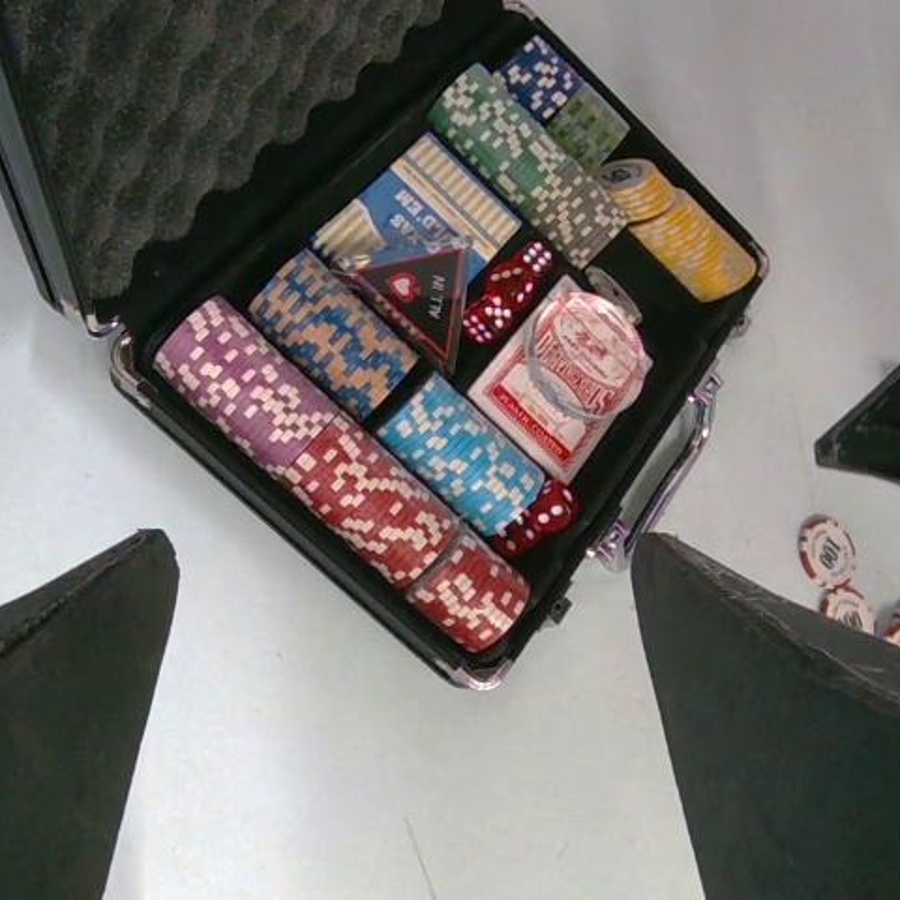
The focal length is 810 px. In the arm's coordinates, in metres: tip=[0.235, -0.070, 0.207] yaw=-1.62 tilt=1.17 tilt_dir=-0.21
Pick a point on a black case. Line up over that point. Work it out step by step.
Black case: pixel (255, 220)
Going straight down, the gripper lands at: (233, 612)
Gap right in the picture: about -0.005 m (as if seen from straight overhead; perspective puts the point's pixel right of the landing spot)
Gap up in the picture: about 0.157 m
Picture right, in the arm's axes = (cos(yaw), sin(yaw)) = (cos(-1.62), sin(-1.62)) = (-0.049, -0.999)
Picture up, in the arm's axes = (-sin(yaw), cos(yaw)) = (0.999, -0.049)
Move = gap right * picture right + gap up * picture up = -0.005 * (-0.049, -0.999) + 0.157 * (0.999, -0.049) = (0.157, -0.003) m
Target = tip + move = (0.235, -0.070) + (0.157, -0.003) = (0.392, -0.073) m
Distance to move = sqrt(0.157^2 + (-0.003)^2) = 0.157 m
Lined up before the move (within 0.02 m)? 0.157 >= 0.02, so no
